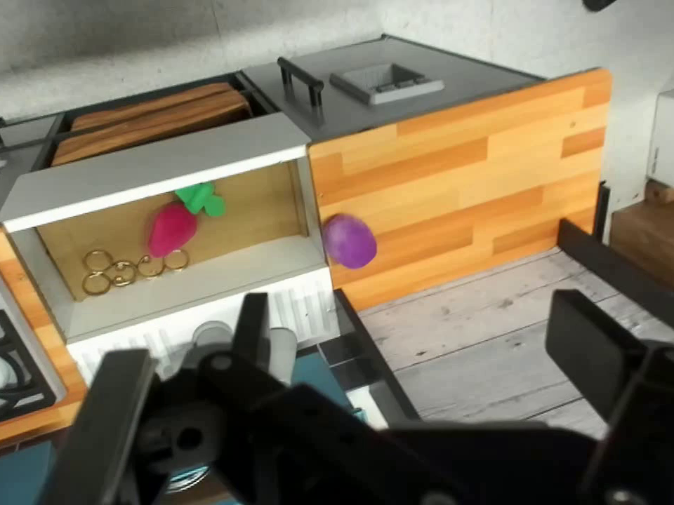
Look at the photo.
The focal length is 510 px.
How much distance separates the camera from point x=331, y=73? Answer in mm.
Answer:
Estimated at 802 millimeters.
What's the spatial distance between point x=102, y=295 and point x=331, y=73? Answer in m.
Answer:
Best guess: 0.469 meters.
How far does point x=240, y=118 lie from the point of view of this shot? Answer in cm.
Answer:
Somewhere near 77.0 centimeters.
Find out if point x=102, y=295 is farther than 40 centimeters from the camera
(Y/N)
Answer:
Y.
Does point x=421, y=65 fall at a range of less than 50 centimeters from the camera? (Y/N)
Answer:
N.
